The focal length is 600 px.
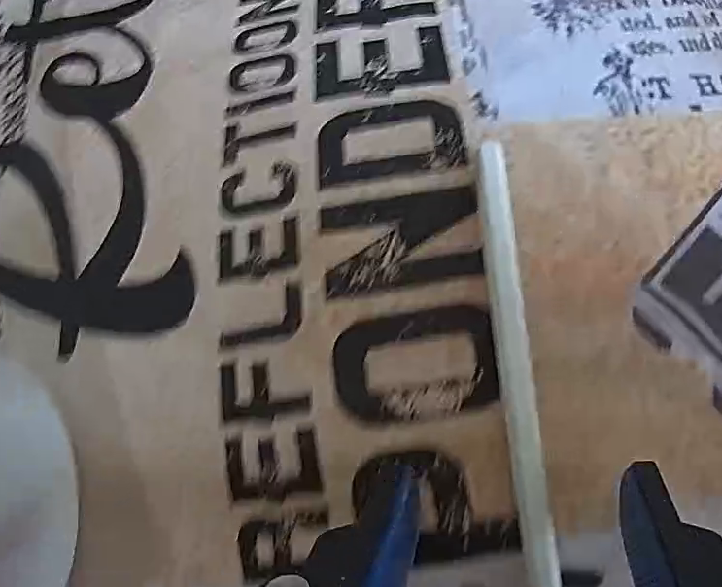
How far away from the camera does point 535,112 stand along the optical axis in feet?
0.518

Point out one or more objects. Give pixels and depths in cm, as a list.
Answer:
- long white stick (511, 326): 13.2 cm
- newspaper-print tablecloth (715, 189): 14.0 cm

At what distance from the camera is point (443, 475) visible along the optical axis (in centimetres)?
12.4

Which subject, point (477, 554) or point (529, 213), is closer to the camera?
point (477, 554)

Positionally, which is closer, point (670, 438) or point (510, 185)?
point (670, 438)

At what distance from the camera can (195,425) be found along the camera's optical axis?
0.139 m

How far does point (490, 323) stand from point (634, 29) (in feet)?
0.375

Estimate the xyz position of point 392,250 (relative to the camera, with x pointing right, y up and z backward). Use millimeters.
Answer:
(8, 11, -148)

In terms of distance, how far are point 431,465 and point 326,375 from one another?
0.105ft

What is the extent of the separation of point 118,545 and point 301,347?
69mm

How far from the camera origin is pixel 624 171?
0.479 ft

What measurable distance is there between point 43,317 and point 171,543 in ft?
0.255

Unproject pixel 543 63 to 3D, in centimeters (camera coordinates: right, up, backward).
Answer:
(5.2, 7.0, -16.6)

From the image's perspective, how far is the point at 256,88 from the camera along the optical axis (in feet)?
0.587

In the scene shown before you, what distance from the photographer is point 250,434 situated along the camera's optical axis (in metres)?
0.136

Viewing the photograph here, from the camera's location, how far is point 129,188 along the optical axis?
17.3cm

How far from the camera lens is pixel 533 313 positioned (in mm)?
135

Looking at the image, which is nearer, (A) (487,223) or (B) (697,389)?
(B) (697,389)
